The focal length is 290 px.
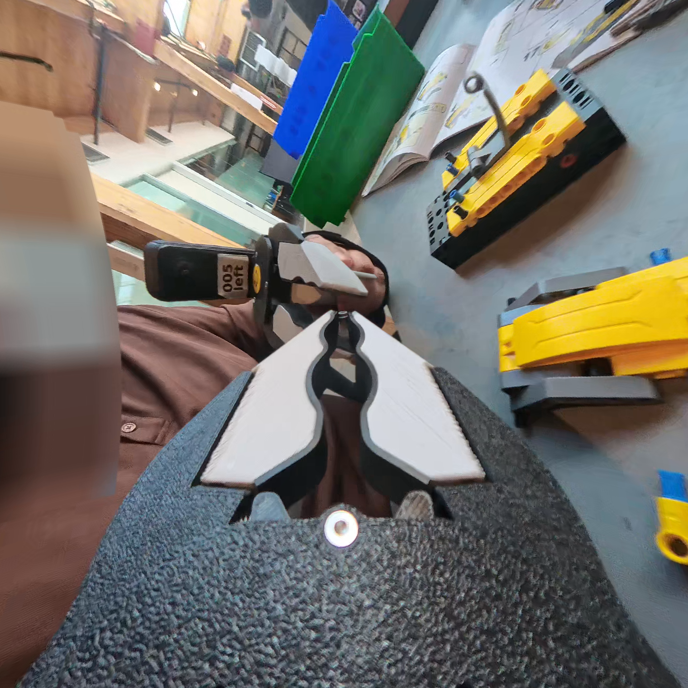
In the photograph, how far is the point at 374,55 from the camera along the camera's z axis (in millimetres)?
415

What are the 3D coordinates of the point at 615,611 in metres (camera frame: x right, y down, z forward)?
(0.043, 0.042, 0.045)

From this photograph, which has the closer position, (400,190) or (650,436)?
(650,436)

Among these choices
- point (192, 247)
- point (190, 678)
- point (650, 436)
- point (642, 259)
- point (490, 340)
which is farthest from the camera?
point (192, 247)

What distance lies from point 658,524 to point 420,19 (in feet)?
2.631

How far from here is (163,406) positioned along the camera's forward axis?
12.34 inches

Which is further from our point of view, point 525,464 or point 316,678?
point 525,464

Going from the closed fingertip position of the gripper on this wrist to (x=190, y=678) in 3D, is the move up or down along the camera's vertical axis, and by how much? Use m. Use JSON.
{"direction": "down", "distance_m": 0.057}

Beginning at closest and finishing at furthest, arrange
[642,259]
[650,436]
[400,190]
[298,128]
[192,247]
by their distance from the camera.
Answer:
[650,436] < [642,259] < [192,247] < [400,190] < [298,128]

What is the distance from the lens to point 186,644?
3.9 centimetres

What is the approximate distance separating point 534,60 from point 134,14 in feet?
18.342

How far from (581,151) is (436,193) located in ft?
0.487

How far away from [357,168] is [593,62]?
0.376 meters

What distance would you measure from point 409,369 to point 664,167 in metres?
0.144

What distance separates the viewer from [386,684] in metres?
0.036

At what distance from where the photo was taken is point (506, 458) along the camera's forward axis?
6.9 cm

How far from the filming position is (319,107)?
2.284ft

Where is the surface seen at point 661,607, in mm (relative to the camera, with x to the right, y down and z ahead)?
(91, 75, 83)

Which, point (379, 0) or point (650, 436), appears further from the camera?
point (379, 0)

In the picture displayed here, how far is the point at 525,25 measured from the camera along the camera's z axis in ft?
0.788

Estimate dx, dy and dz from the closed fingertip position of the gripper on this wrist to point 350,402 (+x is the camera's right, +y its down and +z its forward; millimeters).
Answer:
(9, 94, 245)

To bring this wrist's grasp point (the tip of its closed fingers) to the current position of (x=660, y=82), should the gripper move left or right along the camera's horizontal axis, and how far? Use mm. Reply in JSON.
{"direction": "right", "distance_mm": 150}

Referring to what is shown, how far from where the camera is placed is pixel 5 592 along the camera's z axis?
0.604 feet

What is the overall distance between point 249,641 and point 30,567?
275 millimetres

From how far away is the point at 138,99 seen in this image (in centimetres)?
396.9

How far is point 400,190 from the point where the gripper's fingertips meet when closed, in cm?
28.4

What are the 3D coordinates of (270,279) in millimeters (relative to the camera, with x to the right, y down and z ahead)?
(-58, -51, 228)
